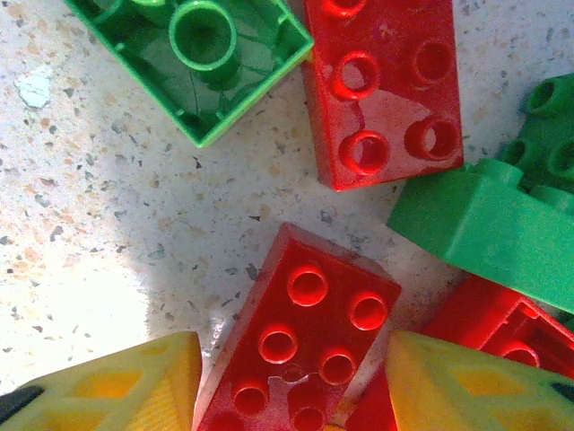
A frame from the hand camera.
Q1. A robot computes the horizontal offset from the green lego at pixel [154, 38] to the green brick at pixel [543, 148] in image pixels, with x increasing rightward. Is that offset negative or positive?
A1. Positive.

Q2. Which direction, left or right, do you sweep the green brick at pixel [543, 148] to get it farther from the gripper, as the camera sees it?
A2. Right.

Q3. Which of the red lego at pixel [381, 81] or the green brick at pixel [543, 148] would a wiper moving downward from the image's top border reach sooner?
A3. The red lego.

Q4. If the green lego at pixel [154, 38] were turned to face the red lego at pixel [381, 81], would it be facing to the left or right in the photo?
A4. Right.

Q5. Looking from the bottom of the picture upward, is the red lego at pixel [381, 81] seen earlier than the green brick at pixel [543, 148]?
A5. No.

